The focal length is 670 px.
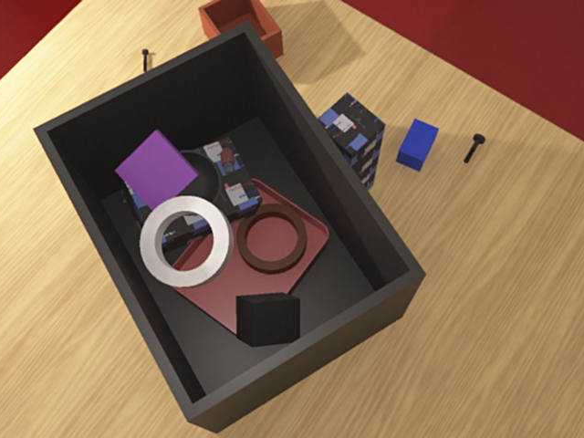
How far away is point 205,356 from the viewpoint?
3.056 feet

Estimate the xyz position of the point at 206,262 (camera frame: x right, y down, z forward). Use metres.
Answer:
(-0.104, 0.053, 0.824)

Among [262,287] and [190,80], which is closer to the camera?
[190,80]

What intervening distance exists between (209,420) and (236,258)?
27.5 centimetres

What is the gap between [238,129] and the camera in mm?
1057

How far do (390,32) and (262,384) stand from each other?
647mm

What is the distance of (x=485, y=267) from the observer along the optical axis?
966 mm

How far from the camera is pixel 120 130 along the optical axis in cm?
89.7

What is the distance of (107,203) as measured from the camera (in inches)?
40.10

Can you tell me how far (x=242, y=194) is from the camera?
0.916m

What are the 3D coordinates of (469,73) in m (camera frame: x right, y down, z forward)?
(0.523, -0.429, 1.955)

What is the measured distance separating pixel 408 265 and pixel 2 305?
59.3 cm

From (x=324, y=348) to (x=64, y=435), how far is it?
38.7 centimetres

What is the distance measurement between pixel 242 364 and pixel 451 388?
0.288 meters

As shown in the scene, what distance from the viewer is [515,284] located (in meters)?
0.956

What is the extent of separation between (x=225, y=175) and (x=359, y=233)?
20.3cm

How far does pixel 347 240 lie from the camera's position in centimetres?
94.8

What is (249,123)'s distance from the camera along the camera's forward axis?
1.060 meters

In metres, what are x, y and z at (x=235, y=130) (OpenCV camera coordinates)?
(-0.088, -0.138, 1.056)
